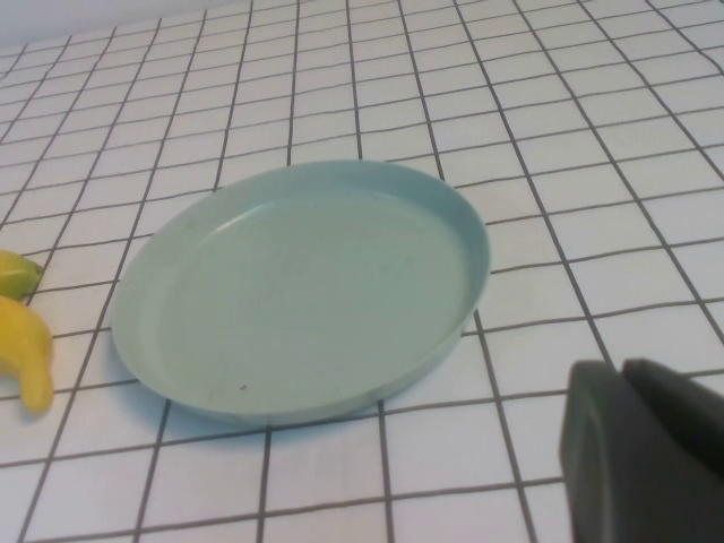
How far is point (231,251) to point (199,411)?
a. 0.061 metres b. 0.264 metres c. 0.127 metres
c. 0.127 metres
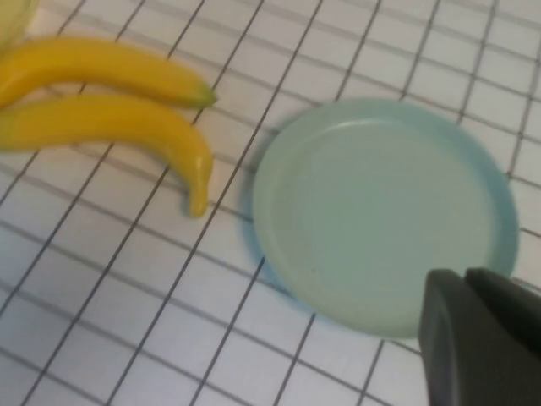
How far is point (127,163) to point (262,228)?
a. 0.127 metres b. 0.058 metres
a. 0.127 metres
